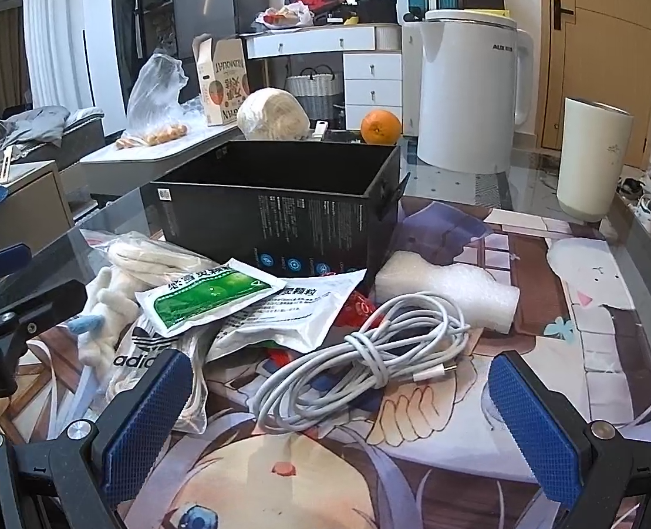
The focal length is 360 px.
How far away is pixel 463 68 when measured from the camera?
38.1 centimetres

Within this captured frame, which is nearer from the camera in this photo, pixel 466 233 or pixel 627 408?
pixel 627 408

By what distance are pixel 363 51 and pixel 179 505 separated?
210.1 cm

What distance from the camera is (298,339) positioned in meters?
0.164

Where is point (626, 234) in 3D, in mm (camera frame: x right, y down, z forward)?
(330, -30, 293)

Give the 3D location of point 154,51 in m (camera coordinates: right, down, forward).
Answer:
(-1.380, -1.665, 2.261)

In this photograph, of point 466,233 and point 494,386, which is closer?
point 494,386

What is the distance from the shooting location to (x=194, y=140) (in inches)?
42.12

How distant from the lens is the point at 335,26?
1722 mm

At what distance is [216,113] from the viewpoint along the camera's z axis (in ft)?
3.948

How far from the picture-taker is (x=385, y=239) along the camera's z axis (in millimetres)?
275

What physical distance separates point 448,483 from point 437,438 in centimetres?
2.5

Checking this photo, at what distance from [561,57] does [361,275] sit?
245.0 centimetres

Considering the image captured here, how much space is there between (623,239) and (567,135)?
5.03 inches

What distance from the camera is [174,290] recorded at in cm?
21.4

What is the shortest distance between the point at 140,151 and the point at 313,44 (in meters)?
1.298

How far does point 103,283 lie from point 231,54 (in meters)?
1.243

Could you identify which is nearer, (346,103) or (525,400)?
(525,400)

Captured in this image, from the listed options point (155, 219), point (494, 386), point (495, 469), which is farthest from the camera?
point (155, 219)

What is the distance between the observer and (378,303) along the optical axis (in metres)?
0.240

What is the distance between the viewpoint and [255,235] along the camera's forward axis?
246mm

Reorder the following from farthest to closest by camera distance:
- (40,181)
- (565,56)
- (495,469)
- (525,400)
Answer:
1. (565,56)
2. (40,181)
3. (495,469)
4. (525,400)

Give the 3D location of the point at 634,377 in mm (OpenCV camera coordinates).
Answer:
(189, 72, 153)
